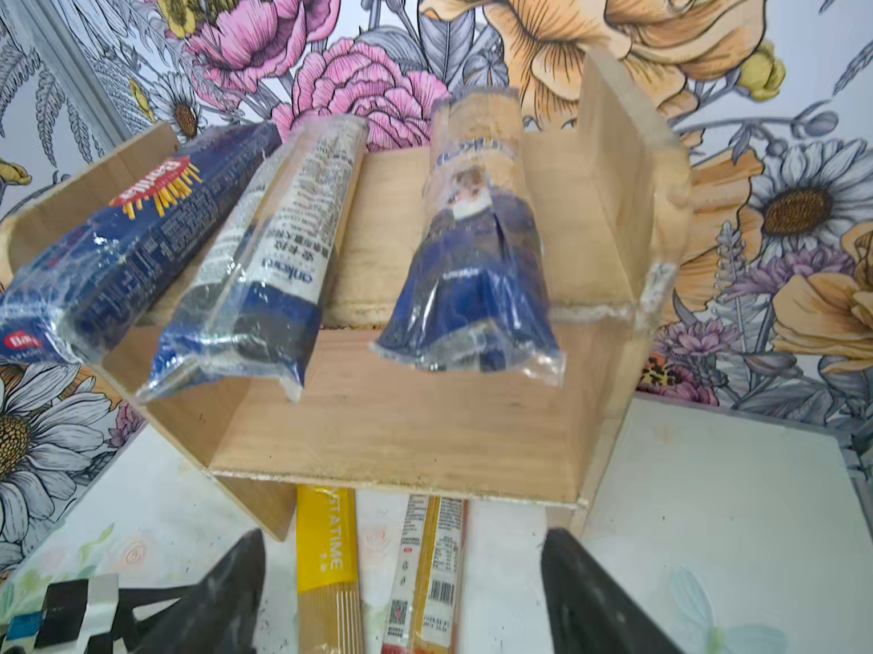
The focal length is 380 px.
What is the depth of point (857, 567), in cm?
43.3
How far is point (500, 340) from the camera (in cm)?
14.7
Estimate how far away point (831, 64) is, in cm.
32.6
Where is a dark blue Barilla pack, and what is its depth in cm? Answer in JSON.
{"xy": [74, 301], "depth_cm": 20.0}
